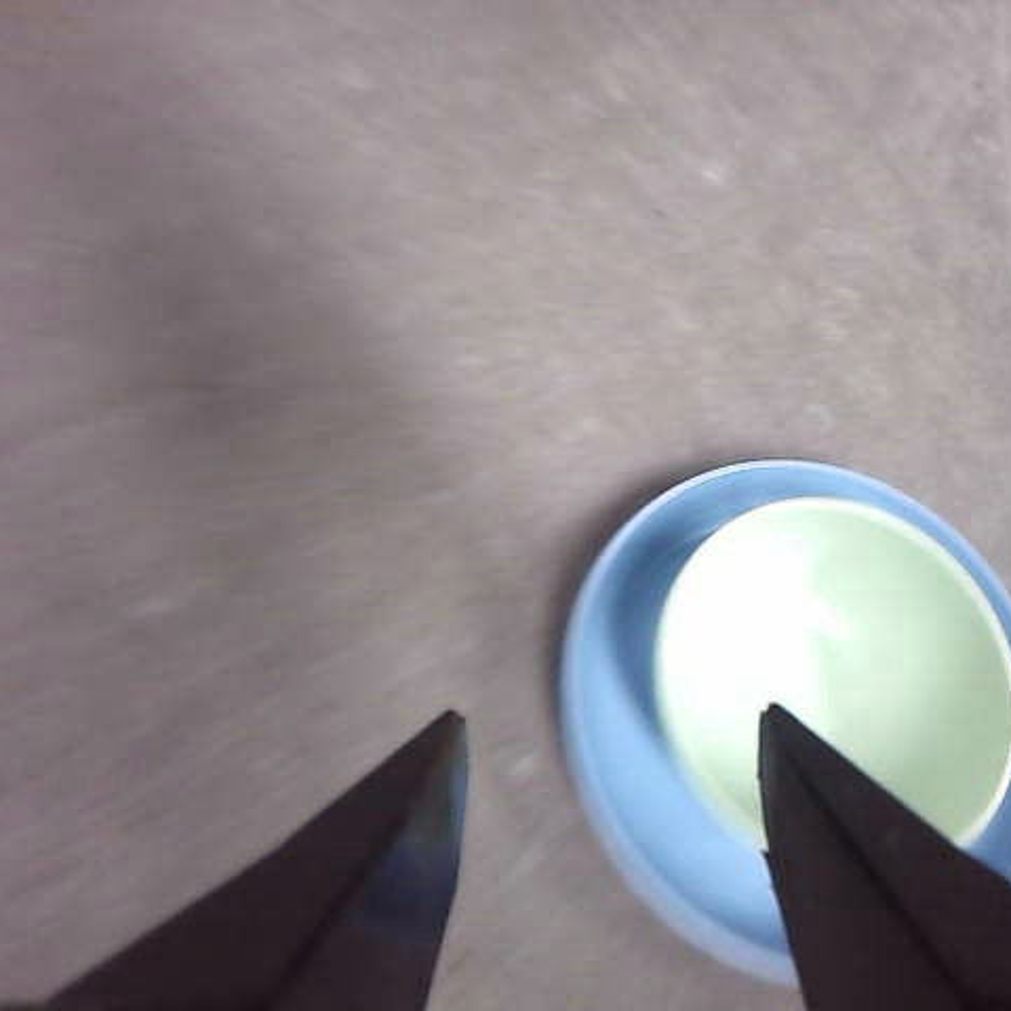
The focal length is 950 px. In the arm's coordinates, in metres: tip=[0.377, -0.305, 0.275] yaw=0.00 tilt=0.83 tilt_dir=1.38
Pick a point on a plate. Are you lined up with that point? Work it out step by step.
Plate: pixel (603, 677)
Going straight down, the gripper lands at: (482, 891)
Gap right in the picture ≈ 0.041 m
Gap up in the picture ≈ 0.076 m
Picture right, in the arm's axes = (cos(yaw), sin(yaw)) = (cos(0.00), sin(0.00)) = (1.000, 0.000)
Picture up, in the arm's axes = (-sin(yaw), cos(yaw)) = (0.000, 1.000)
Move = gap right × picture right + gap up × picture up = 0.041 × (1.000, 0.000) + 0.076 × (0.000, 1.000) = (0.041, 0.076) m
Target = tip + move = (0.377, -0.305) + (0.041, 0.076) = (0.418, -0.229) m
Length of the move = √(0.041² + 0.076²) = 0.086 m
Lined up (within 0.02 m)? 0.086 ≥ 0.02, so no
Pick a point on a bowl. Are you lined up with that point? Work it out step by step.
Bowl: pixel (854, 653)
Going straight down, the gripper lands at: (482, 891)
Gap right in the picture ≈ 0.150 m
Gap up in the picture ≈ 0.093 m
Picture right, in the arm's axes = (cos(yaw), sin(yaw)) = (cos(0.00), sin(0.00)) = (1.000, 0.000)
Picture up, in the arm's axes = (-sin(yaw), cos(yaw)) = (0.000, 1.000)
Move = gap right × picture right + gap up × picture up = 0.150 × (1.000, 0.000) + 0.093 × (0.000, 1.000) = (0.150, 0.093) m
Target = tip + move = (0.377, -0.305) + (0.150, 0.093) = (0.527, -0.212) m
Length of the move = √(0.150² + 0.093²) = 0.176 m
Lined up (within 0.02 m)? 0.176 ≥ 0.02, so no
